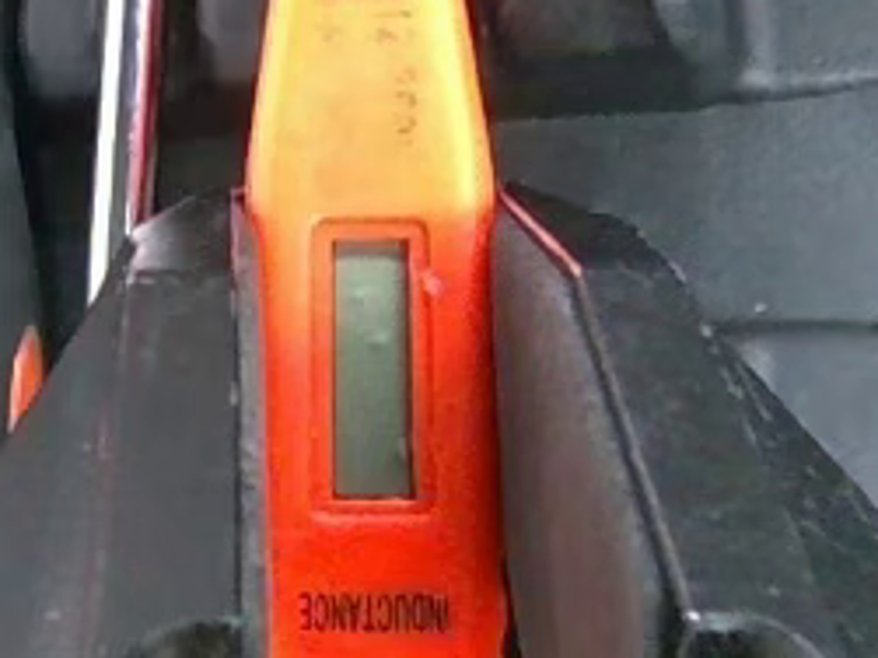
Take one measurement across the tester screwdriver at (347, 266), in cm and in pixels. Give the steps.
Physical size ≈ 1.5 cm
Edge pixels: (261, 268), (488, 265)
Size in pixels = √((488 − 261)² + (268 − 265)²) = 227 px
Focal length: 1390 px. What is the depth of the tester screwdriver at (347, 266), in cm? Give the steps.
Depth = focal length × physical size ÷ size in pixels = 1390 × 1.5 ÷ 227 = 9.2 cm
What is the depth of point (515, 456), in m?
0.08
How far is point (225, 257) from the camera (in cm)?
8.6
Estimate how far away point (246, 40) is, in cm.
10.7
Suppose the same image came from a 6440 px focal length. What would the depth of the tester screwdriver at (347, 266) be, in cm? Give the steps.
Depth = focal length × physical size ÷ size in pixels = 6440 × 1.5 ÷ 227 = 42.6 cm
